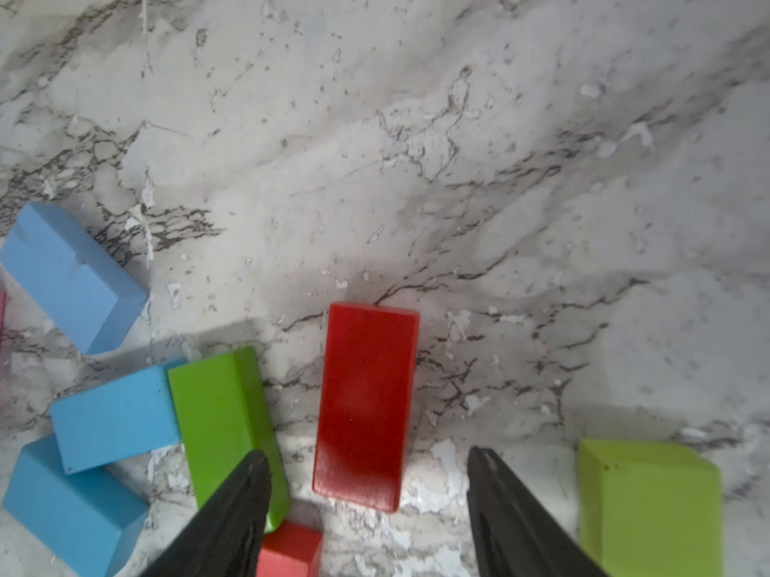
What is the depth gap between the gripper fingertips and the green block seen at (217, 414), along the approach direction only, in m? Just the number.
0.025

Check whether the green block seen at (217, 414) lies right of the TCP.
No

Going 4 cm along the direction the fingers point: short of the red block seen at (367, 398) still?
No

